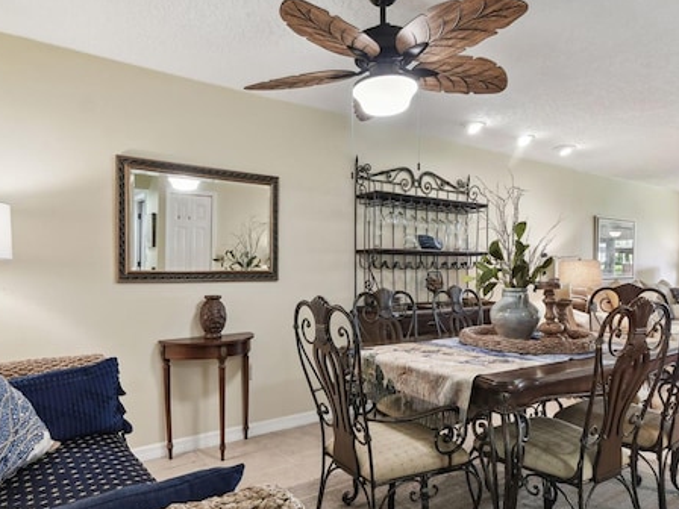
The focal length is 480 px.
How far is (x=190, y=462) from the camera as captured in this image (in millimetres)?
2976

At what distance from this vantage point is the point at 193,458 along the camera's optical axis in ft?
10.0

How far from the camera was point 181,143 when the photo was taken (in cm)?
329

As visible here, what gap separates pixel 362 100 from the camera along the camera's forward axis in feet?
7.29

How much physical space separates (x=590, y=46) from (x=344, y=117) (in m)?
1.90

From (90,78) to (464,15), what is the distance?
2.32 metres

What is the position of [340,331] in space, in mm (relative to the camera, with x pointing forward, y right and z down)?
(1849, 4, 303)

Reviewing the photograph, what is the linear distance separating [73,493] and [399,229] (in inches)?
136

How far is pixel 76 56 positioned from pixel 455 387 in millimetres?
2873

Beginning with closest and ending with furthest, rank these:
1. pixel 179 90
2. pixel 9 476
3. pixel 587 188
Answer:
1. pixel 9 476
2. pixel 179 90
3. pixel 587 188

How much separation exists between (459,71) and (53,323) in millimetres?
2619

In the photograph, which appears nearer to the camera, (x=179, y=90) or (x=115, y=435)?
(x=115, y=435)

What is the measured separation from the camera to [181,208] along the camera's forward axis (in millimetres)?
3282

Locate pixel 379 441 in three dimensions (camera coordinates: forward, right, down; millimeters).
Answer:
(1909, 166, 770)

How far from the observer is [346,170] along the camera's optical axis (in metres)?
4.09

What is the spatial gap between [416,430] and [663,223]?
24.2ft

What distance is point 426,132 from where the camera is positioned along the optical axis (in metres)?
4.60

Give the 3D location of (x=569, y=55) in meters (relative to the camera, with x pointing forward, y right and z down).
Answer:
(2.94, 1.40, -1.21)

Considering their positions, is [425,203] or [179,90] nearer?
[179,90]

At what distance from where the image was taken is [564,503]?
2.38 meters

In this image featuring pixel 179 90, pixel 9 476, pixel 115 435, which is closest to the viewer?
pixel 9 476

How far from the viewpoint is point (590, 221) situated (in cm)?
632

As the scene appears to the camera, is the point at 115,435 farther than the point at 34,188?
No
